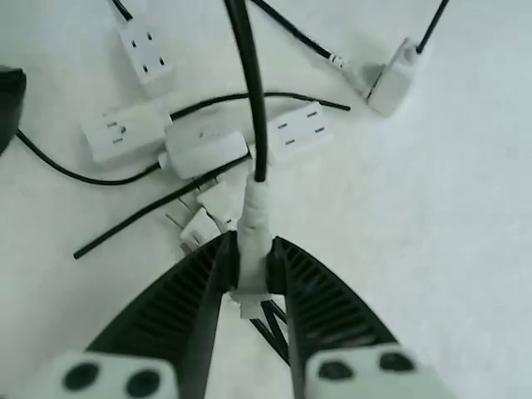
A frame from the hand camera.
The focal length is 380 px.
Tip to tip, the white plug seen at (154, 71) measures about 5.7 cm.
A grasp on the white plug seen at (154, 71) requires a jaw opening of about 2.2 cm.
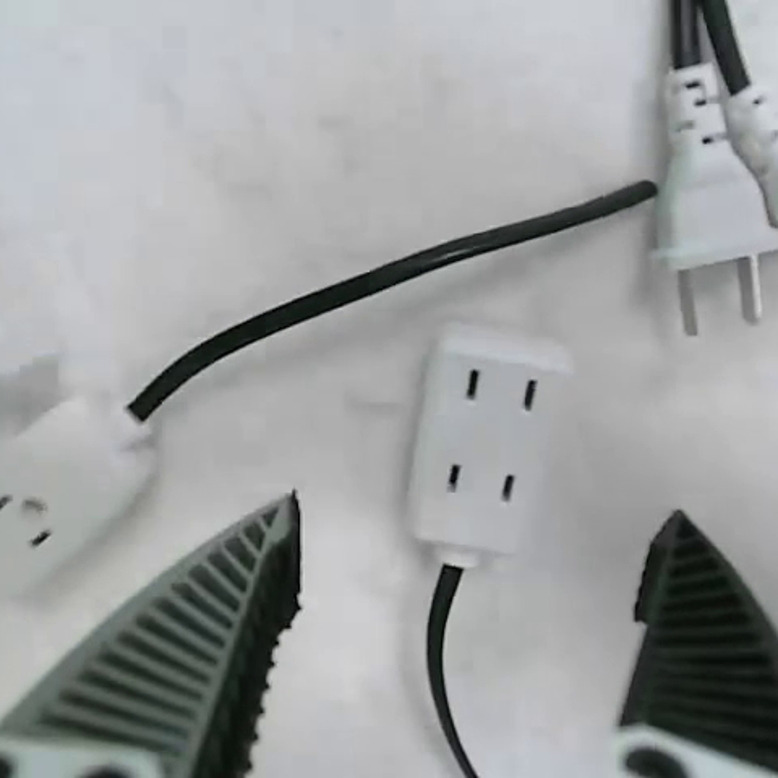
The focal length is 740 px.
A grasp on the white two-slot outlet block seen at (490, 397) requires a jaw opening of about 2.9 cm.
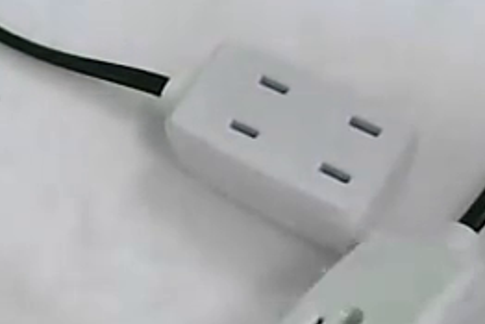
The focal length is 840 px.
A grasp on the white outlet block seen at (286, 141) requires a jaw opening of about 2.7 cm.
